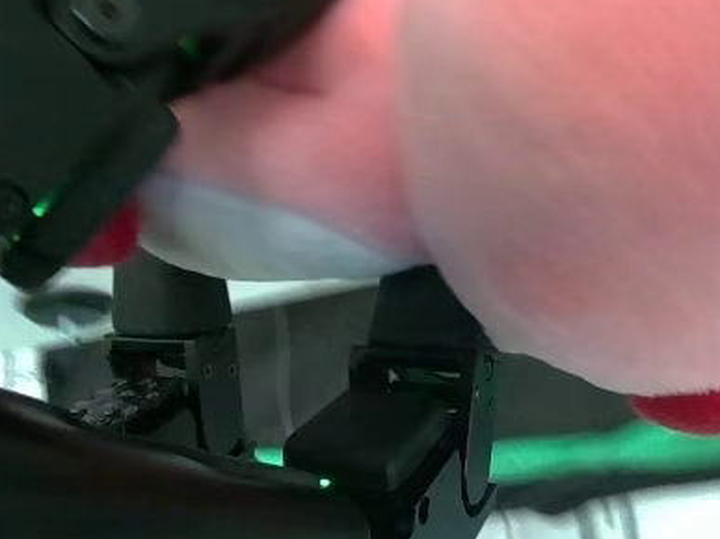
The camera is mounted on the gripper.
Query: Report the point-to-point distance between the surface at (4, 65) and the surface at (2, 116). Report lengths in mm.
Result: About 5 millimeters.
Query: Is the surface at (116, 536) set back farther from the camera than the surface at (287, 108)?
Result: nope
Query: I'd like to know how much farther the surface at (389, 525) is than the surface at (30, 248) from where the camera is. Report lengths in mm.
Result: My estimate is 31 millimeters.
